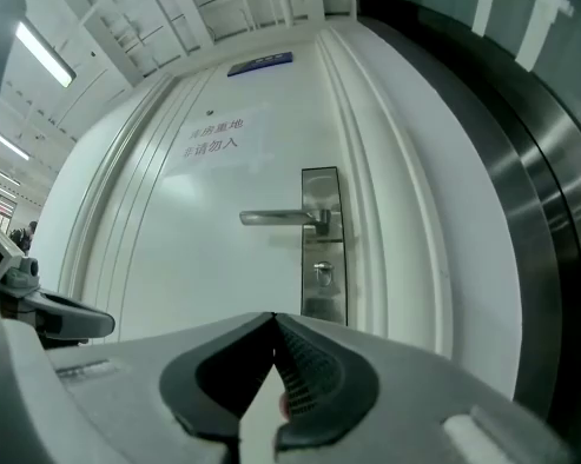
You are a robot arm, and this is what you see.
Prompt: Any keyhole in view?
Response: yes

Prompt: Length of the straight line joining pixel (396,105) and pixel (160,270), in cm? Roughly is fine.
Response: 66

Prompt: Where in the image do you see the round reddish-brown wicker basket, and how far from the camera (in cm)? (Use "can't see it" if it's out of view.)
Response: can't see it

